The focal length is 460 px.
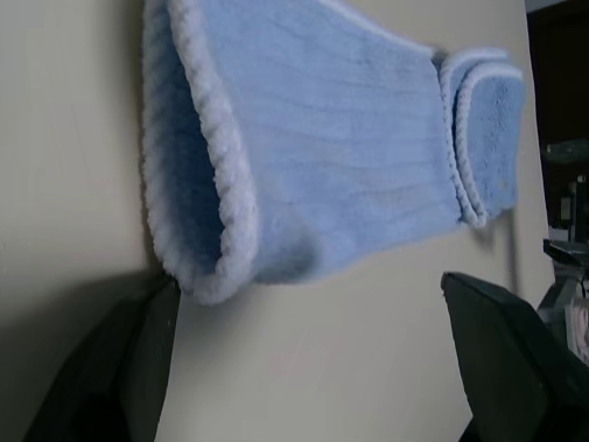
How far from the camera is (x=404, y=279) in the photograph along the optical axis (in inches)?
9.54

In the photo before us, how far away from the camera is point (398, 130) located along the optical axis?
21.0 centimetres

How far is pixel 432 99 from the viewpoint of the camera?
240mm

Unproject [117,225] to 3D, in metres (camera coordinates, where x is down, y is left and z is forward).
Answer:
(0.001, 0.042, 0.108)

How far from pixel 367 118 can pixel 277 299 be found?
0.272ft

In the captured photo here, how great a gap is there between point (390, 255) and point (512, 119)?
0.451 feet

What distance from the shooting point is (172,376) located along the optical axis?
0.386ft

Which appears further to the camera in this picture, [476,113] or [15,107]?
[476,113]

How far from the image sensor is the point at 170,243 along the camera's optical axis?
114 mm

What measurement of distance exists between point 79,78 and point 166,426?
0.290 ft

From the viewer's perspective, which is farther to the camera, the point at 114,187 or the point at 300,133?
the point at 300,133

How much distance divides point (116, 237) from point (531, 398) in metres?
0.091

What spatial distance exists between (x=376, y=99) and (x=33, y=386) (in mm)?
160

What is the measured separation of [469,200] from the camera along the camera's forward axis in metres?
0.262

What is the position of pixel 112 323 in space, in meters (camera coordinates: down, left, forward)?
(0.019, 0.034, 0.084)

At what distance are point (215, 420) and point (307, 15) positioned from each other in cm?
13.0

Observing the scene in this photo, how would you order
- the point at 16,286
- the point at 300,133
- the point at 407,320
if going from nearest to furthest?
1. the point at 16,286
2. the point at 300,133
3. the point at 407,320

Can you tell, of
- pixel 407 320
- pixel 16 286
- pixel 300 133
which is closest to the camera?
pixel 16 286

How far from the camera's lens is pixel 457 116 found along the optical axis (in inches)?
10.37

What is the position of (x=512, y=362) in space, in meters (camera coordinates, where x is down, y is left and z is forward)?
(0.026, -0.040, 0.085)

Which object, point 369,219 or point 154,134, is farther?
point 369,219

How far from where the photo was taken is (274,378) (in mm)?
149

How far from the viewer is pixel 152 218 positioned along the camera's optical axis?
114mm
